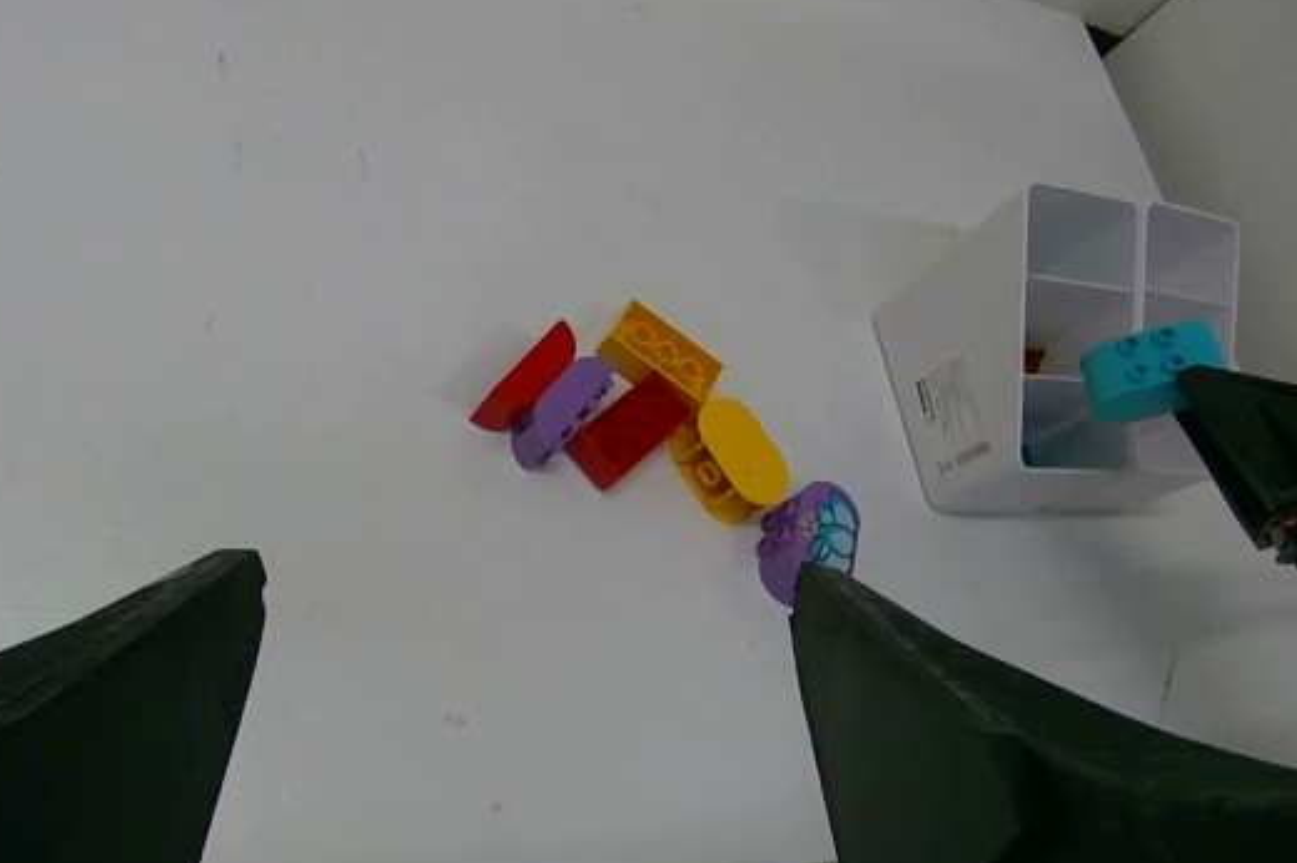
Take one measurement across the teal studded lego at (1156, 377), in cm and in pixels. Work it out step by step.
Real span ~ 4.2 cm
Endpoints: (1144, 333), (1166, 412)
Apparent span = sqrt((1166 - 1144)**2 + (412 - 333)**2) = 82 px
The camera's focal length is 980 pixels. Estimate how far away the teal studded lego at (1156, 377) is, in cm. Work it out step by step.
Distance from the camera = focal length * real span / apparent span = 980 * 4.2 / 82 = 50.2 cm
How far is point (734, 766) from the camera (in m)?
0.470
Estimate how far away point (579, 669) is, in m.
0.457
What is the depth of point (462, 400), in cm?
48.8
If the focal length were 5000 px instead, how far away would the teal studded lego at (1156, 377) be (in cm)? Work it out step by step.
Distance from the camera = focal length * real span / apparent span = 5000 * 4.2 / 82 = 256.1 cm
